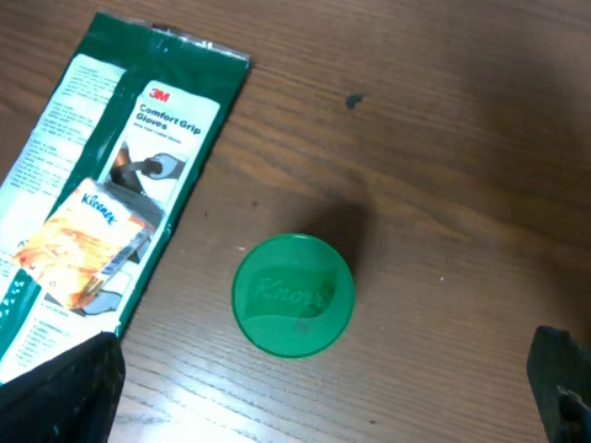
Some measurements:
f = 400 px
Which would a lidar pulse from the camera bounce back from later: the package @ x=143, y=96 or the lid? -> the package
Suppose someone insists the package is not farther from the camera than the lid. Are they right or wrong? -> wrong
Suppose someone mistakenly exchanged the positions of the lid and the package. Would the lid end up on the left or right of the package from this camera's view? -> left
Of two statements, 'the package is left of the centre' and 'the package is right of the centre', which is false, the first or the second? -> the second
